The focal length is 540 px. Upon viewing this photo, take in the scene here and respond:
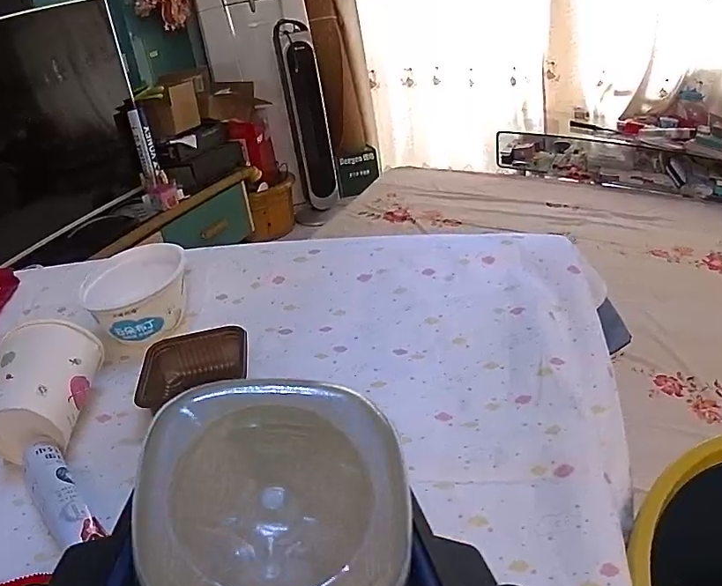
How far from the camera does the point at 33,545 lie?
22.7 centimetres

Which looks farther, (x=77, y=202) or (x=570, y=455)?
(x=77, y=202)

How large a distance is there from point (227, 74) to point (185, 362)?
238.7 centimetres

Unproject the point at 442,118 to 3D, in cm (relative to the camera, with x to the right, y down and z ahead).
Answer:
(44.5, -90.9, 271.0)

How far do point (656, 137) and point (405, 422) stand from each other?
7.709ft

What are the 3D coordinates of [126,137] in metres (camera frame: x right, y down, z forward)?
(-0.899, -0.640, 1.947)

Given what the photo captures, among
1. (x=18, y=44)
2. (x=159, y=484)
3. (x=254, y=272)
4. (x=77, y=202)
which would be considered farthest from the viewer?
(x=77, y=202)

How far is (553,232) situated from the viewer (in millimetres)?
1760

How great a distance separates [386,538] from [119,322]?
32.5cm

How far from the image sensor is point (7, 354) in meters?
0.292

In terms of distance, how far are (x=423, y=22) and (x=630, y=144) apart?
45.61 inches

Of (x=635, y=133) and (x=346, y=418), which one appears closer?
(x=346, y=418)

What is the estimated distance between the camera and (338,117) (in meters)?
2.646

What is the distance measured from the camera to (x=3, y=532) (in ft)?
0.768

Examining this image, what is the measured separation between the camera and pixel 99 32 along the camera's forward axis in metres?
1.732

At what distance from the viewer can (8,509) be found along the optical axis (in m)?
0.249

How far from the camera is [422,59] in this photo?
102.68 inches
